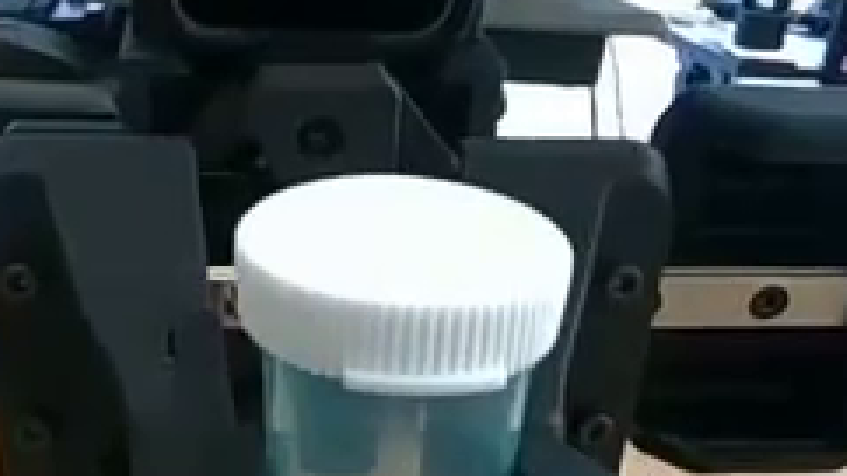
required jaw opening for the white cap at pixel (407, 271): 1.0 inches
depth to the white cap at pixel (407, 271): 3.5 inches
